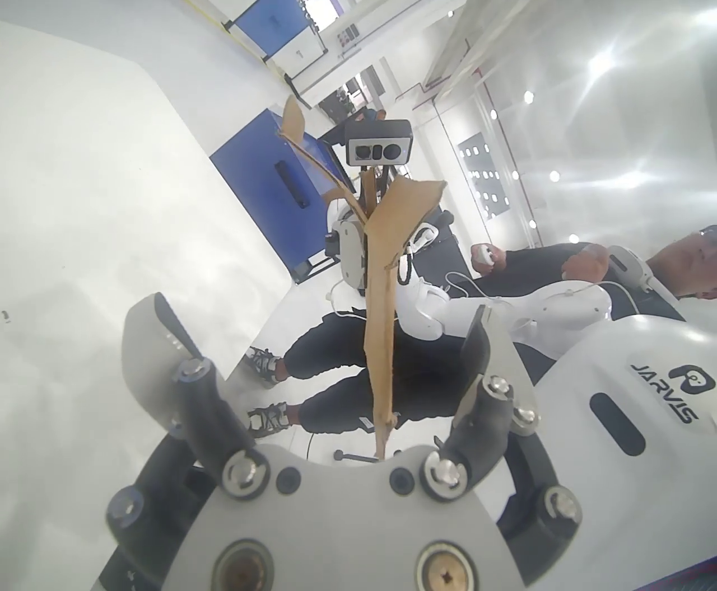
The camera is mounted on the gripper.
From the camera, how far is point (448, 42)? Round it.

5.5 meters

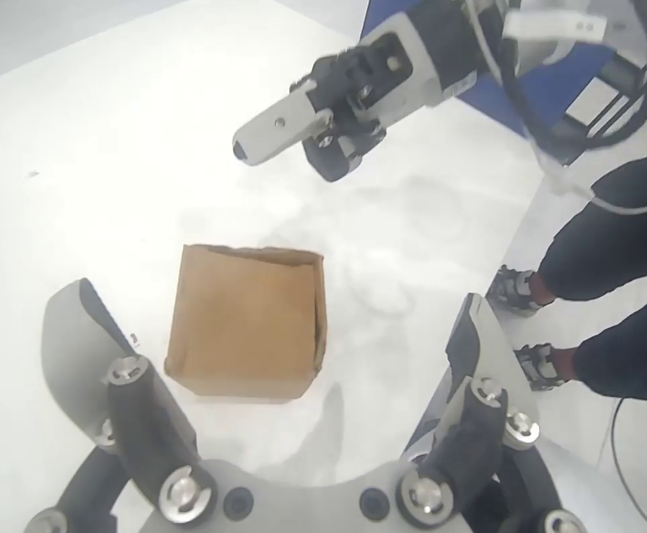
From the camera, how far is point (454, 173)? Round it.

0.4 meters

